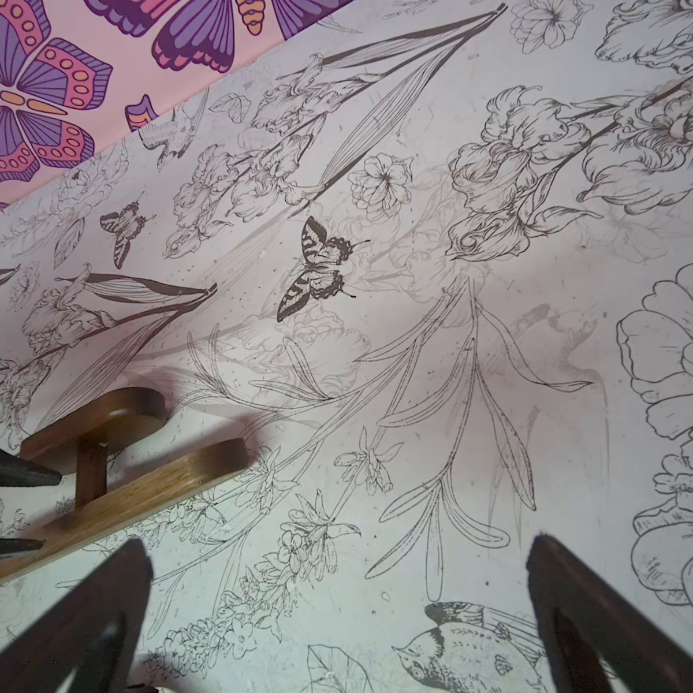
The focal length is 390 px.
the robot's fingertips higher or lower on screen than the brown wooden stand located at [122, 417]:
lower
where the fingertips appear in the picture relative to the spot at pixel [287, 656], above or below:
above
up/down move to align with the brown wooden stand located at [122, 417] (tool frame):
86 mm down
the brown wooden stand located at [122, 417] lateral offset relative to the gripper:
158 mm left
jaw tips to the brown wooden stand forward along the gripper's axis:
167 mm
